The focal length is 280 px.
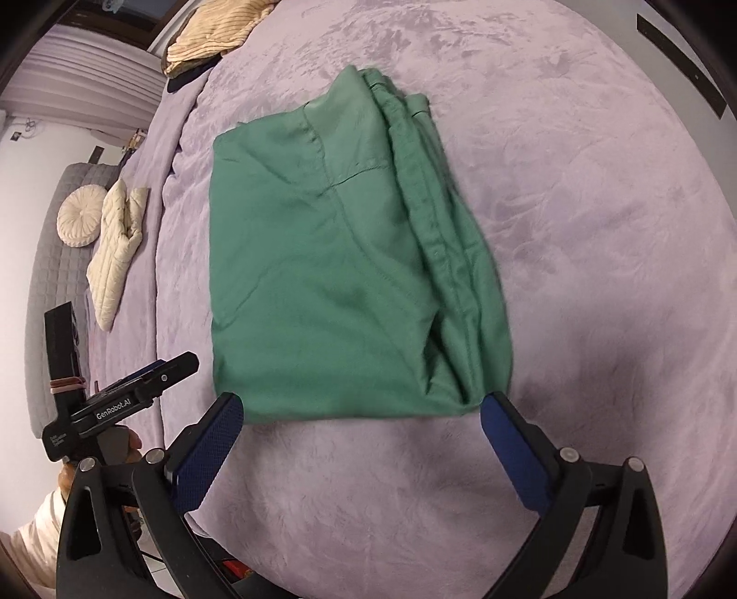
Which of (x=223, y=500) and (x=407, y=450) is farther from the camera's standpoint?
(x=223, y=500)

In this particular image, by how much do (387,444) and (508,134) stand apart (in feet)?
0.748

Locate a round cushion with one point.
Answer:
(78, 214)

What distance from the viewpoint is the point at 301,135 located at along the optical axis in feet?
0.675

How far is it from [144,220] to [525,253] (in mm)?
744

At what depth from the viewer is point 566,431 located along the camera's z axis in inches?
4.50

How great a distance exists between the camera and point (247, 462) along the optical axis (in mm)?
244

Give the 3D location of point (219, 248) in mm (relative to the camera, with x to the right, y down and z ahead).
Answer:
(-142, -63, 252)

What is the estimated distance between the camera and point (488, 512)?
0.429 ft

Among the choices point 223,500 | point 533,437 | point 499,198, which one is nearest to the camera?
point 533,437

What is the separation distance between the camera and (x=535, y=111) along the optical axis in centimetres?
12.8

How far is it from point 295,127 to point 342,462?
28.2 centimetres

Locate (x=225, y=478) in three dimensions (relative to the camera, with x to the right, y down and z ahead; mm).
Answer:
(-161, 198, 262)

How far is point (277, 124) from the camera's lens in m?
0.214

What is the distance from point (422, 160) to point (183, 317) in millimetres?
367

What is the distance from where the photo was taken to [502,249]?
0.148 meters

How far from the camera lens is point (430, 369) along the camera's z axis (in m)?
0.151

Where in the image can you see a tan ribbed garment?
(212, 32)

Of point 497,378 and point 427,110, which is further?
point 427,110
